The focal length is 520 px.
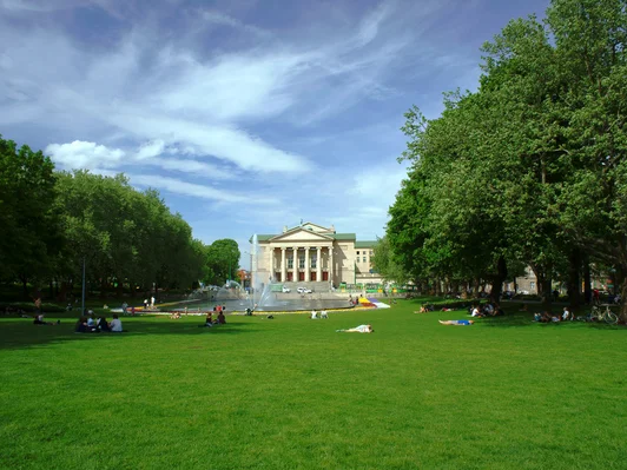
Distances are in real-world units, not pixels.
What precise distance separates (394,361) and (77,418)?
784 centimetres

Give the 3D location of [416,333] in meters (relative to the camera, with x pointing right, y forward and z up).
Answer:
(4.22, 21.25, -4.05)

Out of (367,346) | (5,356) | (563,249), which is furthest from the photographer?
(563,249)

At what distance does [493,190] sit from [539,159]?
115 inches

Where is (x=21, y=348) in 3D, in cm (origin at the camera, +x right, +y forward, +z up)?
(-858, 1511, -333)

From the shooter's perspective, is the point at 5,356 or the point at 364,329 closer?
the point at 5,356

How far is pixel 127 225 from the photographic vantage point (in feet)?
174

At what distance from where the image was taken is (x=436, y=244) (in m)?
33.0

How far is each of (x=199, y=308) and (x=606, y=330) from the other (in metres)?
37.4

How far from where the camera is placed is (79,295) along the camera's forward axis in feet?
214

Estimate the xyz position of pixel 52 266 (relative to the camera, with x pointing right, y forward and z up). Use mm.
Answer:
(-17993, 35444, -2195)

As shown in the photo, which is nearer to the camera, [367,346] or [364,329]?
[367,346]

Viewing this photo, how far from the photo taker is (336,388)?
31.3ft

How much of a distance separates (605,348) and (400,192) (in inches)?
1428

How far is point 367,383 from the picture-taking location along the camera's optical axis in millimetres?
9984

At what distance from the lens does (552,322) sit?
86.1ft

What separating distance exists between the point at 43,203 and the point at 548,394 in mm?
36946

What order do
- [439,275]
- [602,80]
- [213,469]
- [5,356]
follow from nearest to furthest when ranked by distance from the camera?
1. [213,469]
2. [5,356]
3. [602,80]
4. [439,275]

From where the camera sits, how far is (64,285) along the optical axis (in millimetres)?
54083

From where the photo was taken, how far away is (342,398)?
8.69 metres

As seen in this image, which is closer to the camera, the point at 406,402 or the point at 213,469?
the point at 213,469

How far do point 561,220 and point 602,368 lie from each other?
9.69 metres

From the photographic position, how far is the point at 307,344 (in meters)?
17.0
